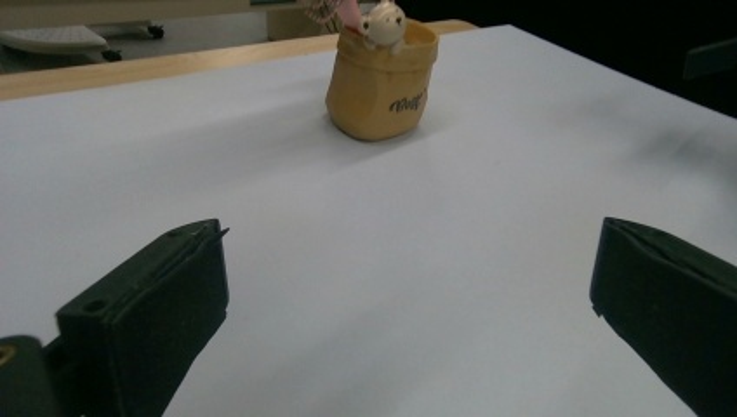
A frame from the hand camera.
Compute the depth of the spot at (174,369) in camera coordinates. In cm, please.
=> About 7 centimetres from the camera.
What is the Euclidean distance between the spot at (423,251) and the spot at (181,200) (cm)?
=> Estimated: 15 centimetres.
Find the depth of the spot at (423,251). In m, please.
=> Roughly 0.23 metres from the viewpoint.
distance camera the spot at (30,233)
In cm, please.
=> That's 20 centimetres.
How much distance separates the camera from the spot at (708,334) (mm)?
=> Maybe 63 millimetres.
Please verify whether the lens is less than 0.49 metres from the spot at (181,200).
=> yep
